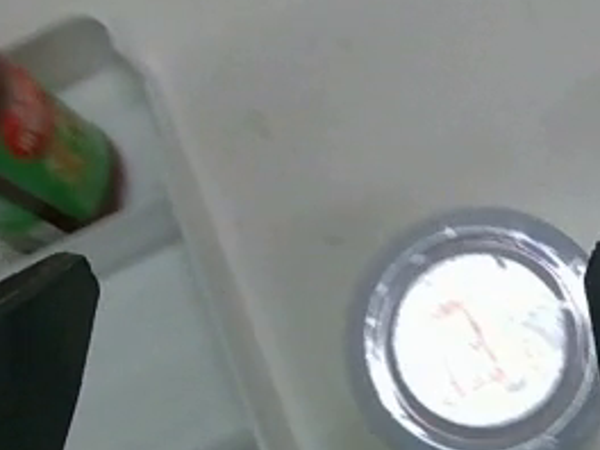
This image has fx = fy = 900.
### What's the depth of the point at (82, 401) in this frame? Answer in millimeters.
321mm

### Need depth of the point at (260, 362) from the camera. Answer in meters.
0.306m

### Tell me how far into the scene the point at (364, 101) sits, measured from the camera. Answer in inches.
12.8in

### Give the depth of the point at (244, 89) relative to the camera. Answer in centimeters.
34.1cm

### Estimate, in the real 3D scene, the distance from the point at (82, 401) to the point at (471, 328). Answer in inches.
6.6in

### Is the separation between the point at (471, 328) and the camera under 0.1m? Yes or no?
no

